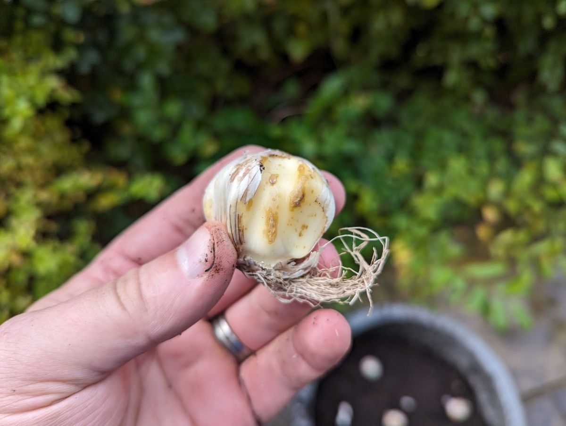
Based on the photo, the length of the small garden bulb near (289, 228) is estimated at 2 in.
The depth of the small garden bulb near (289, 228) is 6 in.
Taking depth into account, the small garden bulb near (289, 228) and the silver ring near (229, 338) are 2 in apart.
